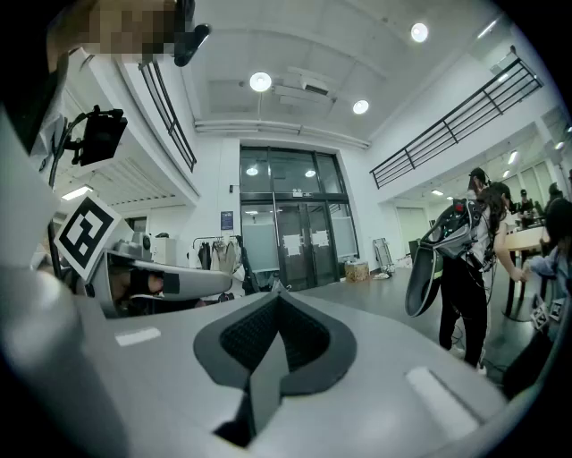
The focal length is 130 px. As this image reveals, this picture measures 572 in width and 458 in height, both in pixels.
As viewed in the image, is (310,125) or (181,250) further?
(310,125)

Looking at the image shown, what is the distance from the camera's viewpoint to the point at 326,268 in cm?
372.8

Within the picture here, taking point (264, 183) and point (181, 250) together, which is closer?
point (181, 250)

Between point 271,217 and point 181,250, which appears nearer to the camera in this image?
point 181,250

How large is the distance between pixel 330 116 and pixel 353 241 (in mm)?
4880

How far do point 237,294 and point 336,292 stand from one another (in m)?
2.236

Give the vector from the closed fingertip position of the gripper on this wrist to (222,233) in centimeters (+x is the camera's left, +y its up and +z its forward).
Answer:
(143.0, -15.6, 286.3)

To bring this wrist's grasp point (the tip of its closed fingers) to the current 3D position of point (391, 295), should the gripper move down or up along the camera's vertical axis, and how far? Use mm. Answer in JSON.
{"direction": "down", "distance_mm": 1312}

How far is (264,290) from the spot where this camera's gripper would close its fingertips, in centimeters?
356.9

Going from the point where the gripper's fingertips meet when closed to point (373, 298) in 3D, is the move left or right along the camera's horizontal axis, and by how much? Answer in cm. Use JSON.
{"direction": "right", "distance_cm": 171.0}

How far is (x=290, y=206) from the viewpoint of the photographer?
387.0cm

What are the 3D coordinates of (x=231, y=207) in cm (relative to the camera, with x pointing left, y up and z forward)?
(127.1, 39.3, 316.3)

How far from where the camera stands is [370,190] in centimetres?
441.8

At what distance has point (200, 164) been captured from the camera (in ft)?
10.507

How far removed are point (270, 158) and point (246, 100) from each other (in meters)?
2.114

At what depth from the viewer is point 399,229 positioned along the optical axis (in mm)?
4465

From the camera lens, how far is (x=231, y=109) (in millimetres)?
3514

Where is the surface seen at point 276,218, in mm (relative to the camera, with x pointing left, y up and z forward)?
(202, 147, 3684)

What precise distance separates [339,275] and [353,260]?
634 millimetres

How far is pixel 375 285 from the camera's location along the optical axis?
2.712 meters

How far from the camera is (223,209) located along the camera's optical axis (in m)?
3.103

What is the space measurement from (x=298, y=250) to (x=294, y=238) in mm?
344

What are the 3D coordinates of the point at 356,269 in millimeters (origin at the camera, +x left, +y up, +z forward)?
(-2012, -1274, 3396)

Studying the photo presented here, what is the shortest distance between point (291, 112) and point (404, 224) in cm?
645.8

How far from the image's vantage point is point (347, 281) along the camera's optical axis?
3.587 metres
